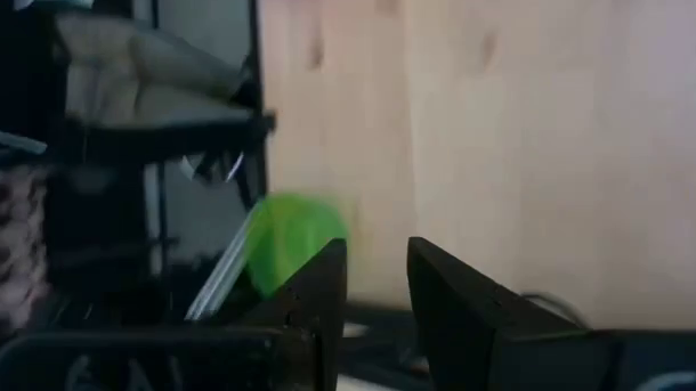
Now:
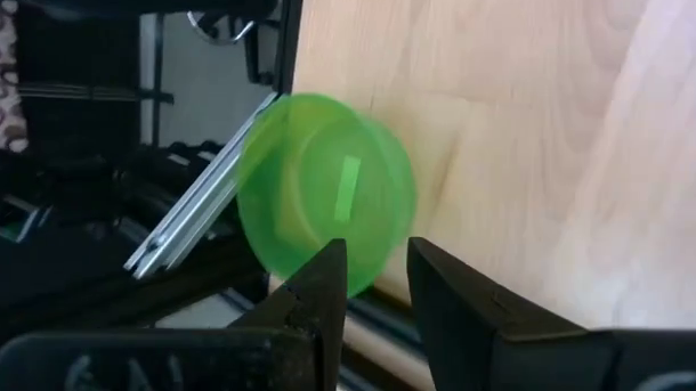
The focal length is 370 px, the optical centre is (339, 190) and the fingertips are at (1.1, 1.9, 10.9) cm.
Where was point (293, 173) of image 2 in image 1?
[280, 248]
